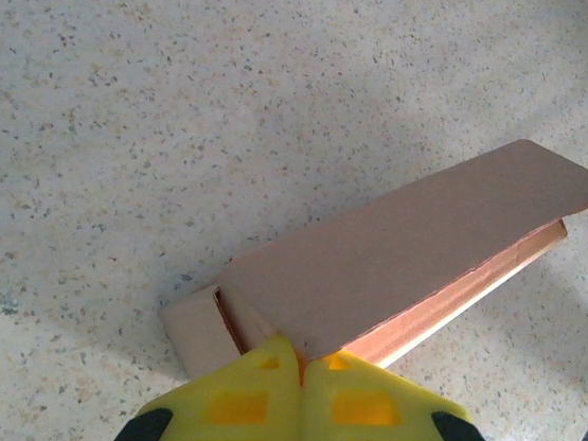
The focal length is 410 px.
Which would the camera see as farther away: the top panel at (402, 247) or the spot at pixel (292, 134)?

the spot at pixel (292, 134)

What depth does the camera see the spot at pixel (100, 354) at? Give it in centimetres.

17.8 cm

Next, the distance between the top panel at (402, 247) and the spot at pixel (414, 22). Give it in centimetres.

25.7 cm

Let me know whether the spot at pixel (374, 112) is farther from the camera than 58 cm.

no

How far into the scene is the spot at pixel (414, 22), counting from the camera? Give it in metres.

0.312 m

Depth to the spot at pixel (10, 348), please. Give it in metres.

0.164 m

